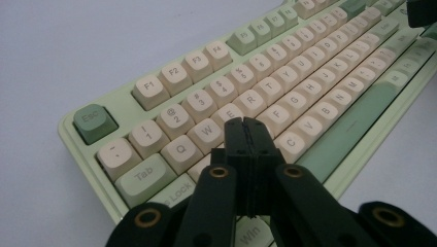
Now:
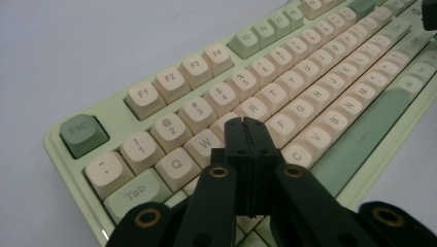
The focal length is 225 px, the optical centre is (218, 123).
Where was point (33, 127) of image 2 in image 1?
[44, 119]
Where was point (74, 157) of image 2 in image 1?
[87, 143]
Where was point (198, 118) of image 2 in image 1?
[200, 108]
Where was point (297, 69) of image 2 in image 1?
[291, 64]
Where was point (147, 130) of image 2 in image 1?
[154, 118]
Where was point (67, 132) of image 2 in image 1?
[80, 120]
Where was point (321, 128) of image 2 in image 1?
[313, 117]
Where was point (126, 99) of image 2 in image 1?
[133, 91]
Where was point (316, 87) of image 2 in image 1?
[310, 81]
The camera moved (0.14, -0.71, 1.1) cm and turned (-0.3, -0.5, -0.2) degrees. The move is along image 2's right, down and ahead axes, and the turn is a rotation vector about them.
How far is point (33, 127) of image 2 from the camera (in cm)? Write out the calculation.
Match in image 1: (44, 119)
Lens distortion: small
Corrected for the turn = (44, 119) rotated by (0.3, 0.5, 0.2) degrees = (47, 117)
Parallax in x = 47 − 33 = 14 px
Pixels from centre = 47 − 218 = -171 px
Depth = (focal length × move right − pixels from centre × move ahead) / parallax = (225 × 0.14 − (-171) × 1.1) / 14 = (31.5 − (-188.1)) / 14 = 219.6 / 14 = 15.7 cm
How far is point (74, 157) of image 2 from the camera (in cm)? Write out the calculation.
Match in image 1: (87, 143)
Lens distortion: small
Corrected for the turn = (87, 143) rotated by (0.3, 0.5, 0.2) degrees = (90, 141)
Parallax in x = 90 − 74 = 16 px
Pixels from centre = 90 − 218 = -128 px
Depth = (focal length × move right − pixels from centre × move ahead) / parallax = (225 × 0.14 − (-128) × 1.1) / 16 = (31.5 − (-140.8)) / 16 = 172.3 / 16 = 10.8 cm
